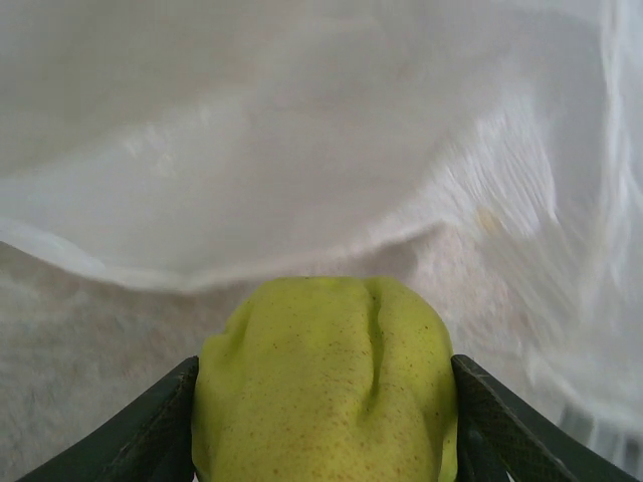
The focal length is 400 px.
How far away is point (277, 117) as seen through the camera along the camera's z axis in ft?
0.653

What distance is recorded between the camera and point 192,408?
0.073 meters

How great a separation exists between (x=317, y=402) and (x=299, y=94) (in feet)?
0.578

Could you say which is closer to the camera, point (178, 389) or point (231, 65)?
point (178, 389)

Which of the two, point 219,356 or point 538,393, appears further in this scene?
point 538,393

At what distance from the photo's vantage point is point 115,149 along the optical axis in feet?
0.542

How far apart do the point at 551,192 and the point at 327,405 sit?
25.9 cm

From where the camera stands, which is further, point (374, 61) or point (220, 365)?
point (374, 61)

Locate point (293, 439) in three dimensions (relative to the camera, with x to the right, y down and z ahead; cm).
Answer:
(-0.4, 3.2, 6.4)

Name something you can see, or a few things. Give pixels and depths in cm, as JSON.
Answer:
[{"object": "speckled fruit", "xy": [327, 382], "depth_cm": 7.1}]

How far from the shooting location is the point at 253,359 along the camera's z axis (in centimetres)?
7.9

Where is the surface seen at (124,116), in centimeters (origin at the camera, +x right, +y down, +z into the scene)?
(-8.6, -5.5, 17.0)

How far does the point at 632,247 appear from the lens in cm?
27.7

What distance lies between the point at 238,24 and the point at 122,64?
0.215ft

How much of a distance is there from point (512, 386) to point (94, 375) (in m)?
0.193

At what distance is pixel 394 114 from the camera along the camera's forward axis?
0.229 meters

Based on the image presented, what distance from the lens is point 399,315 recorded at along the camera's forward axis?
3.44 inches

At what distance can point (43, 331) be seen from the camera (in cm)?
13.8
